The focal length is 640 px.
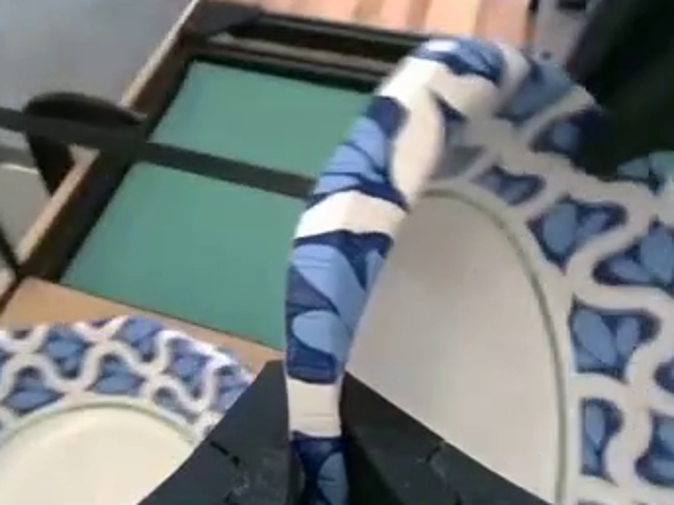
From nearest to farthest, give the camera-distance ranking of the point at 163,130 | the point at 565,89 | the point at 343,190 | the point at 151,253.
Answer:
the point at 343,190 → the point at 565,89 → the point at 151,253 → the point at 163,130

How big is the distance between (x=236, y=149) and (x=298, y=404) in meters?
0.44

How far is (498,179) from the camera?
154mm

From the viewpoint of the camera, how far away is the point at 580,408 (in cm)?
16.7

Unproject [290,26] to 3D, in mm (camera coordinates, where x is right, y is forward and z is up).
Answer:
(-44, 588, 206)

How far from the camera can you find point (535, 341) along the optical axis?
0.548ft

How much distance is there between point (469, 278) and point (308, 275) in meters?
0.08

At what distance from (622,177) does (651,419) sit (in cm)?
6.0

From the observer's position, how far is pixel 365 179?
9.3 centimetres

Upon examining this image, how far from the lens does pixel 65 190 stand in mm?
468

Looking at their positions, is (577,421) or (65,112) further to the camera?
(65,112)

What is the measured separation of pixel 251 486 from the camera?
0.06 meters

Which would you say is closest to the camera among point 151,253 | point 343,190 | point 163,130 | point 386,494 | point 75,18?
point 386,494

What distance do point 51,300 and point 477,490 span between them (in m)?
0.34

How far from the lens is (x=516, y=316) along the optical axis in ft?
0.54

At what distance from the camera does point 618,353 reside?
0.554 ft

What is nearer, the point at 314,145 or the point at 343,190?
the point at 343,190

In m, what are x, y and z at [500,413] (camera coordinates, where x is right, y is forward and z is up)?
(0.039, 0.159, -0.039)

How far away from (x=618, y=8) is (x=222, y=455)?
0.483ft

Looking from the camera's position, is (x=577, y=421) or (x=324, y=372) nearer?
(x=324, y=372)

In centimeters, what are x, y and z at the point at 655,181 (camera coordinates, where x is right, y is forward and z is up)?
(7.8, 17.0, 1.7)

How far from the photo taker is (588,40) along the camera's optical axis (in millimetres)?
170
